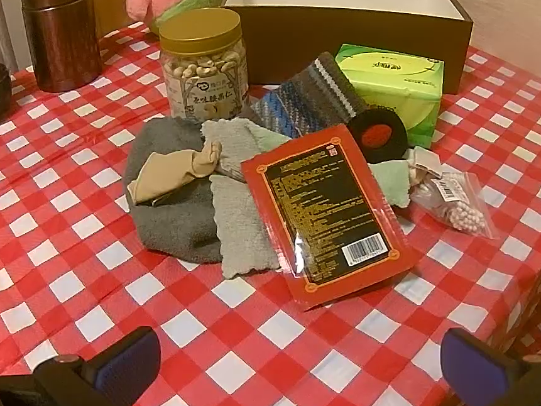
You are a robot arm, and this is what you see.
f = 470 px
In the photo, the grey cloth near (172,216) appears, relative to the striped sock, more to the left.
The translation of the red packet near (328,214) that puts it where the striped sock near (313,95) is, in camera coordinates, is 1.1cm to the left, 13.3cm up and 9.2cm forward.
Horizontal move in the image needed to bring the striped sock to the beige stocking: left.
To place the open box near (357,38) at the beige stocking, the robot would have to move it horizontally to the left in the image.
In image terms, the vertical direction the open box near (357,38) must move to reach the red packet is down.
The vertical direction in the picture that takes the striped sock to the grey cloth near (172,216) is down.
